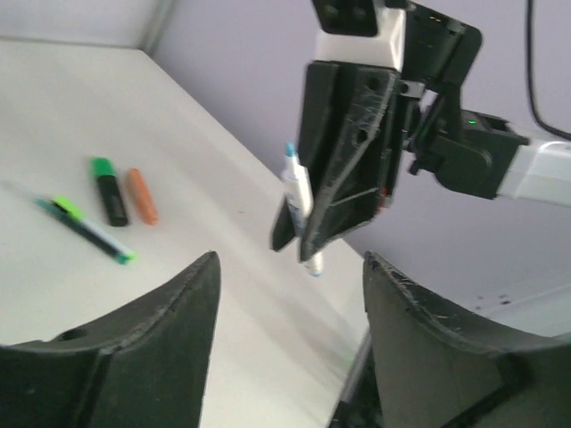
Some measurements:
Between the surface at (141, 257) and the surface at (434, 17), the one closer to the camera is the surface at (434, 17).
In camera coordinates, the surface at (327, 72) has a depth of 24.2 centimeters.
Between the surface at (305, 410) and the surface at (299, 18), the nearer to the camera turns out to be the surface at (305, 410).
The image puts the surface at (272, 366) at a depth of 45.4 centimeters.
